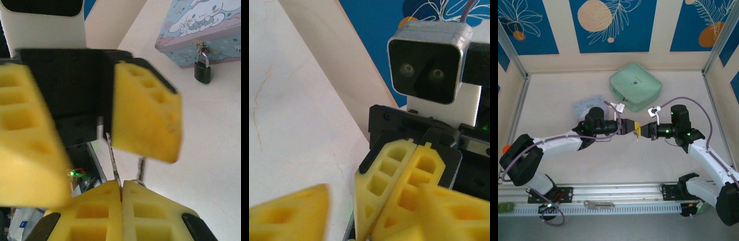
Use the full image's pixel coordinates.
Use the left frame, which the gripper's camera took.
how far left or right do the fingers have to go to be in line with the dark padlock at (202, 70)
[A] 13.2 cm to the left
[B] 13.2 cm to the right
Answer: [B] 13.2 cm to the right
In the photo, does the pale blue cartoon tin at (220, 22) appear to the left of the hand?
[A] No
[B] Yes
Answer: [A] No
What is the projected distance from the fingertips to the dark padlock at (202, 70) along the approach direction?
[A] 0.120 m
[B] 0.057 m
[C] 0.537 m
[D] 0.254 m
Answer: [D] 0.254 m
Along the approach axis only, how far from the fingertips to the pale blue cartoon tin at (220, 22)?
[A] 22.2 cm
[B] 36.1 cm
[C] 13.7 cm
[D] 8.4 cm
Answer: [A] 22.2 cm
